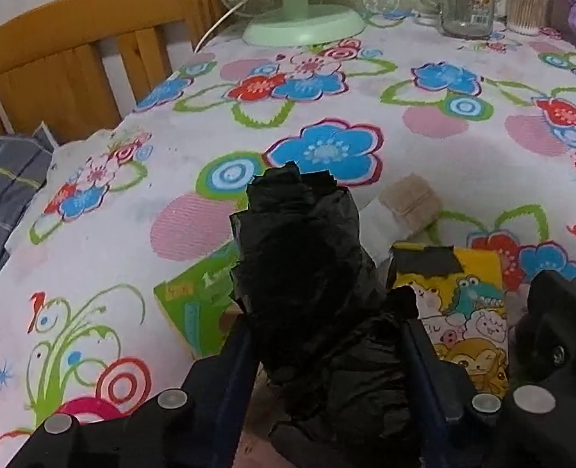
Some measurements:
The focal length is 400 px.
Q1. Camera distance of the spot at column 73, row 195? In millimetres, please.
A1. 284 mm

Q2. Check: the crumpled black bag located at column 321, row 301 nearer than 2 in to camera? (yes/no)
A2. No

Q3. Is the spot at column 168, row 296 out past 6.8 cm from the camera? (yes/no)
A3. Yes

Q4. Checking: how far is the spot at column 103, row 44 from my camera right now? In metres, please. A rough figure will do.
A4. 0.67 m

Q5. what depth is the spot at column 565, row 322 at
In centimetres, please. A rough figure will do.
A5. 8 cm

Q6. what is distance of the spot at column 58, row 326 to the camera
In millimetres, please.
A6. 194 mm

